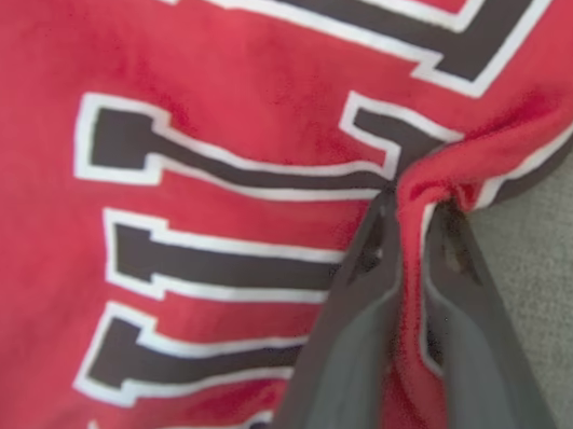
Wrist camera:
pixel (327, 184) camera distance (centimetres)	10
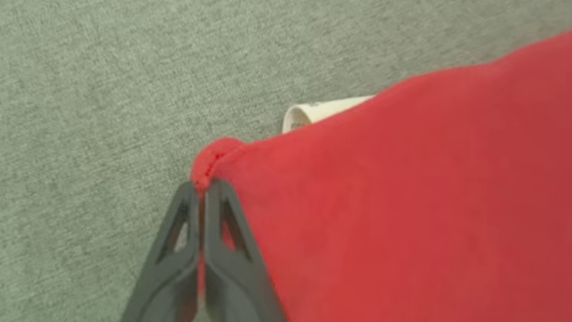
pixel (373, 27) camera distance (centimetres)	15
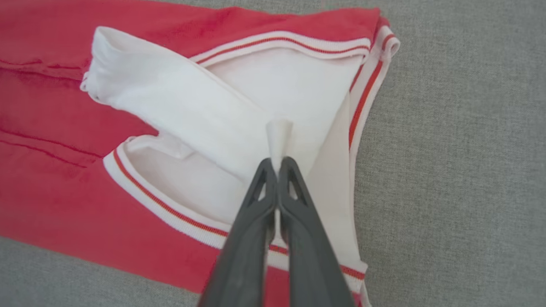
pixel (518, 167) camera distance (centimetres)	15
